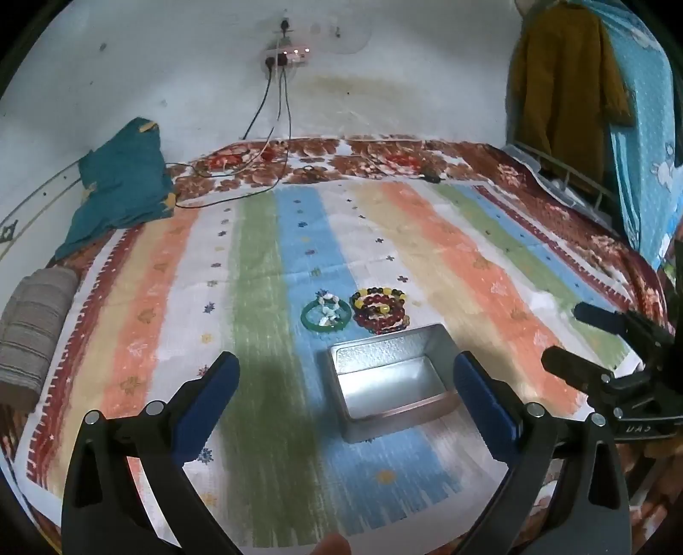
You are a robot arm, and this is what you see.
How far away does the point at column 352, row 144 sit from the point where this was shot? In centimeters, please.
92.9 centimeters
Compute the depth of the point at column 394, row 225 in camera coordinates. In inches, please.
23.2 inches
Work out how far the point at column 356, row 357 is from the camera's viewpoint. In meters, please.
0.294 meters
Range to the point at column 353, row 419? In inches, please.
8.2 inches
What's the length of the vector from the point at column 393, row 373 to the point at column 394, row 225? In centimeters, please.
37.4 centimeters
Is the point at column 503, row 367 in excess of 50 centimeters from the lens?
no
